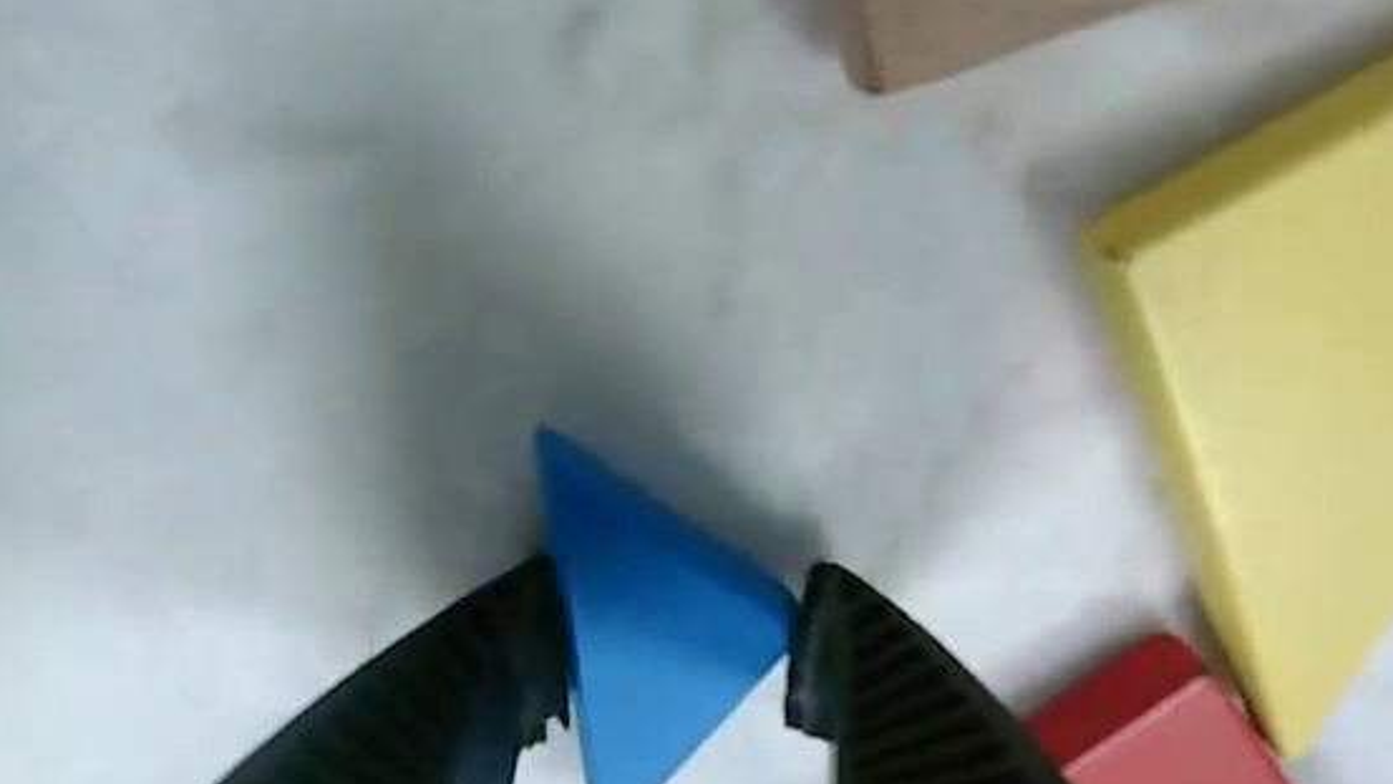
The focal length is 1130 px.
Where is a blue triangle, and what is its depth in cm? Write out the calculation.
Pixel: (643, 646)
Endpoints: (569, 638), (795, 602)
Size in the image = sqrt((795 - 569)^2 + (638 - 602)^2) = 229 px
Physical size: about 2.3 cm
Distance = focal length * physical size / size in the image = 1130 * 2.3 / 229 = 11.3 cm
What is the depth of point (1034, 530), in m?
0.123
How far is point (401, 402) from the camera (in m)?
0.105
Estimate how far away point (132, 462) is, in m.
0.104
